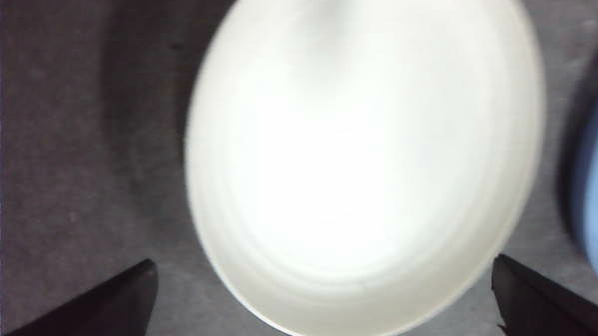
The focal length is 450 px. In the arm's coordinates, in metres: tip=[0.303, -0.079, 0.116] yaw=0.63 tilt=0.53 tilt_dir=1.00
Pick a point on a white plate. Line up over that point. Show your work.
White plate: pixel (365, 130)
Spot straight below the gripper: (233, 197)
Error right in the picture ≈ 0.077 m
Error up in the picture ≈ 0.024 m
Picture right, in the arm's axes = (cos(yaw), sin(yaw)) = (cos(0.63), sin(0.63)) = (0.808, 0.589)
Picture up, in the arm's axes = (-sin(yaw), cos(yaw)) = (-0.589, 0.808)
Move = error right × picture right + error up × picture up = 0.077 × (0.808, 0.589) + 0.024 × (-0.589, 0.808) = (0.048, 0.065) m
Goal = tip + move = (0.303, -0.079) + (0.048, 0.065) = (0.351, -0.014) m
Distance to move = √(0.048² + 0.065²) = 0.081 m
Lined up before the move (within 0.02 m)? 0.081 ≥ 0.02, so no
